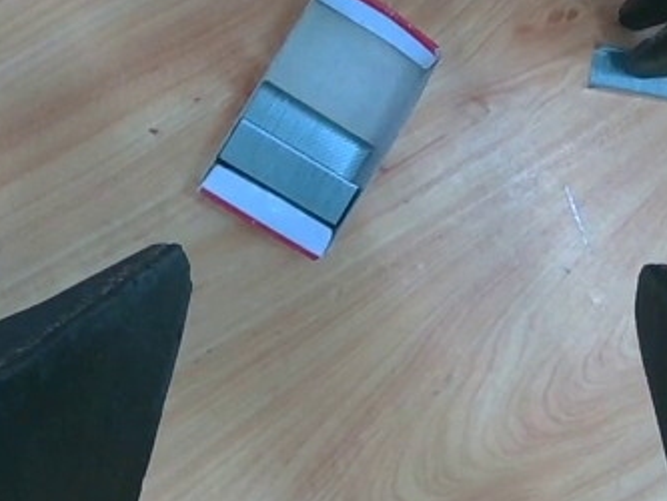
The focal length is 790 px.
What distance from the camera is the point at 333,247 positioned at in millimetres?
225

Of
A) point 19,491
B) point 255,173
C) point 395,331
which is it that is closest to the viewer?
point 19,491

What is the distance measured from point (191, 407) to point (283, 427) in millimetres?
26

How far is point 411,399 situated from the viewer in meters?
0.235

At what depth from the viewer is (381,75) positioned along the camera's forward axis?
219mm

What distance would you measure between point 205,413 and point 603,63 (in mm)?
155

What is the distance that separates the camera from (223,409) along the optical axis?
0.744ft

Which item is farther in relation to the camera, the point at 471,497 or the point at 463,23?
the point at 471,497

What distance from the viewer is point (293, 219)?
213mm

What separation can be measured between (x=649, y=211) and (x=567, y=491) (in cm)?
9.2

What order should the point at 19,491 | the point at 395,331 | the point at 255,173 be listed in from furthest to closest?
the point at 395,331 > the point at 255,173 > the point at 19,491

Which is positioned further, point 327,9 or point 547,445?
point 547,445

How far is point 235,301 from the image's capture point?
223 mm

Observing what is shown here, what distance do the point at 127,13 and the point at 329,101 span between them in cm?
5.8

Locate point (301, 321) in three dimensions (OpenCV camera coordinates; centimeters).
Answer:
(-0.9, 2.0, 22.6)

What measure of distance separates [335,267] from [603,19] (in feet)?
0.364

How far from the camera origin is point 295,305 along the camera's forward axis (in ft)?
0.740

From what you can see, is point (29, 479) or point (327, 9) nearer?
point (29, 479)

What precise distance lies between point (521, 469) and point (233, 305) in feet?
0.338

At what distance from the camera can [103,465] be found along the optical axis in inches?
4.70

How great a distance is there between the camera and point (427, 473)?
0.786 ft

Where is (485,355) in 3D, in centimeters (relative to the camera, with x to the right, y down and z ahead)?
(4.6, 3.2, 23.7)

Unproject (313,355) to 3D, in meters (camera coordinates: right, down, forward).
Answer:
(-0.005, 0.030, 0.229)
